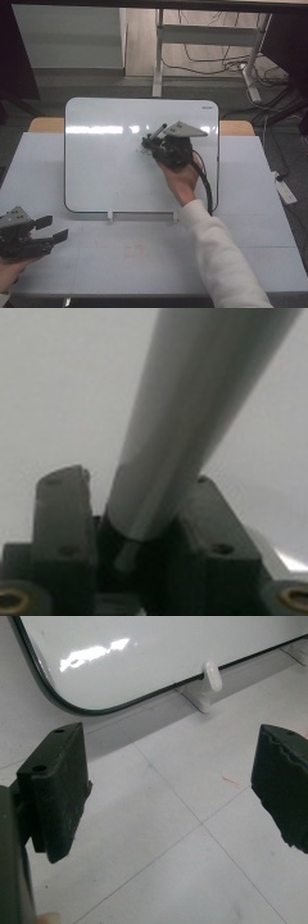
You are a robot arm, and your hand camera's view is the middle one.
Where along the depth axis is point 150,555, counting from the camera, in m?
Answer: 0.094m
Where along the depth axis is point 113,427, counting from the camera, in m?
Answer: 0.185m
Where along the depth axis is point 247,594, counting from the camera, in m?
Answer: 0.078m
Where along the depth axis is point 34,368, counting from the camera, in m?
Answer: 0.196m
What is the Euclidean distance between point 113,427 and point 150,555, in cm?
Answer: 9.6cm
